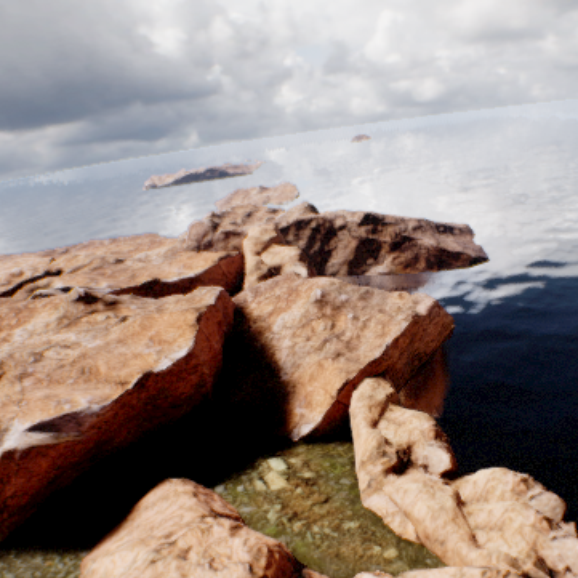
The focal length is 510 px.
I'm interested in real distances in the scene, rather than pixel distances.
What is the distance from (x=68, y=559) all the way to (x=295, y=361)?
2825 centimetres

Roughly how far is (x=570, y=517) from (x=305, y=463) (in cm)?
2071

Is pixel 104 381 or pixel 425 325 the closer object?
pixel 104 381

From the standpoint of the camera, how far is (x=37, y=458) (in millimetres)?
33626

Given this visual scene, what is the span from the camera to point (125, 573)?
26.4 metres

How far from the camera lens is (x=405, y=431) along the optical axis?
3994 cm

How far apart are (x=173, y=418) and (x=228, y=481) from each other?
34.8ft

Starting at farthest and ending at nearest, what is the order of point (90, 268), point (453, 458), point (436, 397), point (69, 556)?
point (90, 268) → point (436, 397) → point (453, 458) → point (69, 556)

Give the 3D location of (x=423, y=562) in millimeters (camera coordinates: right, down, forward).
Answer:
(8331, 17113, 28900)

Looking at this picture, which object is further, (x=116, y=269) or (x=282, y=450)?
(x=116, y=269)

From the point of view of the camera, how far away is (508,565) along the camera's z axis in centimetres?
2487

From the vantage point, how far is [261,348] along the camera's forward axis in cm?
5921

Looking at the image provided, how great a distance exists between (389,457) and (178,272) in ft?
163

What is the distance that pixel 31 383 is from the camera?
43163mm

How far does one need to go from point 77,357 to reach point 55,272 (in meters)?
38.8

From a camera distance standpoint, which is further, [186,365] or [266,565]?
[186,365]

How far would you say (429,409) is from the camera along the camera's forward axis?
48.1 meters

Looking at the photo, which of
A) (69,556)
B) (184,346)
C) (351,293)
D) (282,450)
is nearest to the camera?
(69,556)

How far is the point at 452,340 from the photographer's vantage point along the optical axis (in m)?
61.0

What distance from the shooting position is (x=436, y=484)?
111ft

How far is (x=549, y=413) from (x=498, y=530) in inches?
736

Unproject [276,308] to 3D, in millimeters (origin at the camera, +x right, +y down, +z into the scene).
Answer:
(-1229, 2898, 65255)

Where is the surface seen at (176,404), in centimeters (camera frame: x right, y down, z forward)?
(-963, 1052, 4608)
